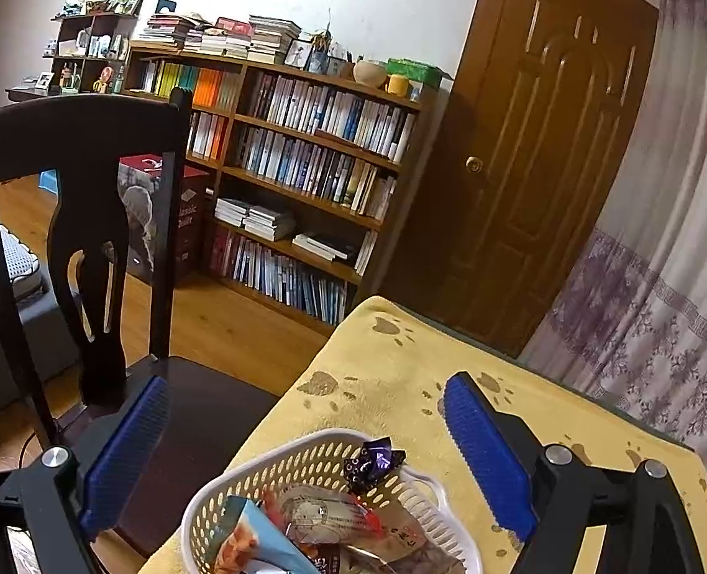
1. Between the point at [384, 118] and the point at [35, 351], what's the distance? Use m. Leave out the unit.
1.53
2. Between the point at [266, 279] and the point at [392, 52], what's the distance? Use m. Leave out the unit.
1.24
3. Between the point at [527, 333] and the point at [2, 171], what's the distance? Use m. Leave out the unit.
1.98
4. Which sits further from the lens, the point at [2, 171] or the point at [392, 52]?
point at [392, 52]
5. So how far away from us is the point at [527, 333] in this picture? Use m. Leave out the unit.
1.76
6. What's the z-distance of the point at [35, 351] from the camera? Use m. Leave out the unit.
0.84
7. Looking at this photo, what's the depth of the point at [266, 279]? Use m. Leave out the unit.
1.84
8. In this image, which is closer: the point at [550, 408] or the point at [384, 118]?
point at [550, 408]
